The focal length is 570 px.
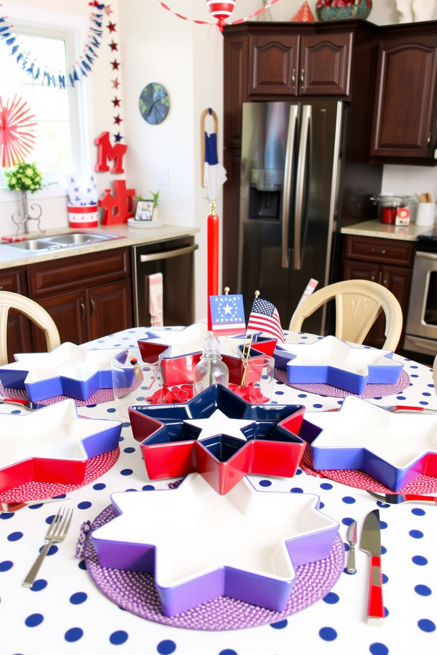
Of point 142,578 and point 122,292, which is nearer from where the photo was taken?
point 142,578

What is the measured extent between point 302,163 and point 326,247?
534 millimetres

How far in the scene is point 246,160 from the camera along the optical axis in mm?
3664

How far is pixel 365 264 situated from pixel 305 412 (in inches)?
102

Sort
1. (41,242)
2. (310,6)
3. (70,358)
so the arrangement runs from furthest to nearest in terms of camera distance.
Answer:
1. (310,6)
2. (41,242)
3. (70,358)

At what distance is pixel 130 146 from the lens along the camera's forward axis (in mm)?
3838

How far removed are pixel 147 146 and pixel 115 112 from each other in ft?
1.03

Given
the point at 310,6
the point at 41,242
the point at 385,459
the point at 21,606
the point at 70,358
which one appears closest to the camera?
the point at 21,606

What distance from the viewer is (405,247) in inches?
137

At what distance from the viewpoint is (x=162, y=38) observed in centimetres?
346

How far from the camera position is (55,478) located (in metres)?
1.08

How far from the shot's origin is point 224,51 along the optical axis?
3.66 meters

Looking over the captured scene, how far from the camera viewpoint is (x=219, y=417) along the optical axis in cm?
117

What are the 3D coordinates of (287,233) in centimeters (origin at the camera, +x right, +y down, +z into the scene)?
(44, -60, 365)

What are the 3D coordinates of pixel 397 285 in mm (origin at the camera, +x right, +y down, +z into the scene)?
(1125, -267, 3574)

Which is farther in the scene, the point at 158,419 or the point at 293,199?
the point at 293,199

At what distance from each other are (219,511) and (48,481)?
1.13 feet

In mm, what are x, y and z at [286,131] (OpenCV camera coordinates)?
(413, -1195, 3473)

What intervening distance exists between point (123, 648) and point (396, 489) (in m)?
0.57

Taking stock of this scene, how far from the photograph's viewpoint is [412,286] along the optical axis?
137 inches

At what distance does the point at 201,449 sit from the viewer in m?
1.00

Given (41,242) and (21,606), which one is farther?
(41,242)

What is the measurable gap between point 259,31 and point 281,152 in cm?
76
